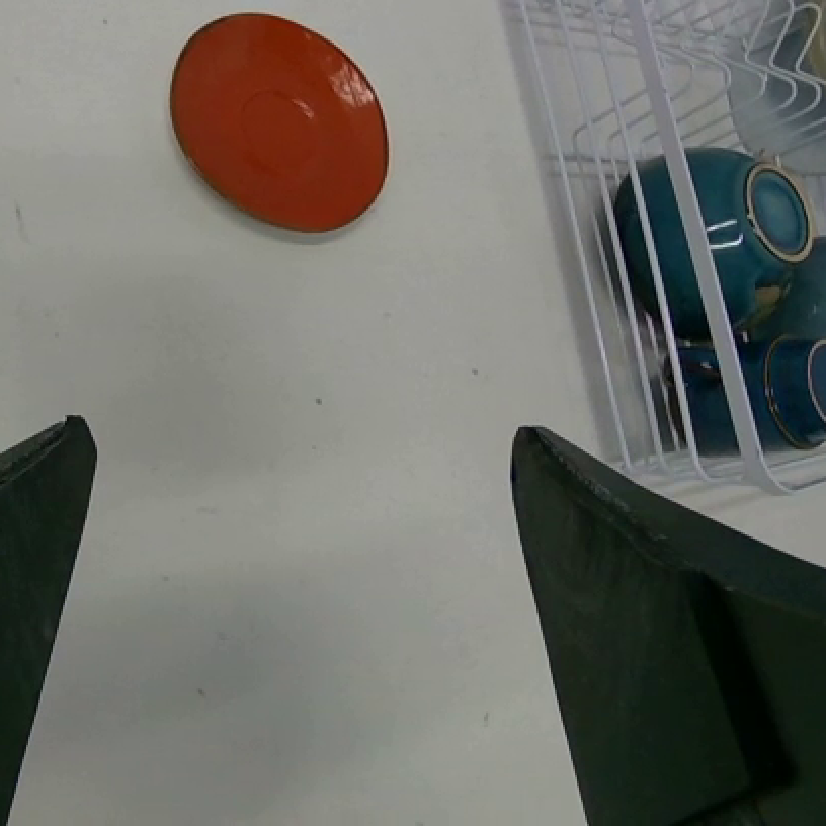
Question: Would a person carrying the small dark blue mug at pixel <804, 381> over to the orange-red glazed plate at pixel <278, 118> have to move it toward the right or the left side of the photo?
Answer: Left

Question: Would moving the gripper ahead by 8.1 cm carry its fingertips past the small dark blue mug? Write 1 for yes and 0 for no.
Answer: 0

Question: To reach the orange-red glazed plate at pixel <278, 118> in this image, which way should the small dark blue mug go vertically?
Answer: Up

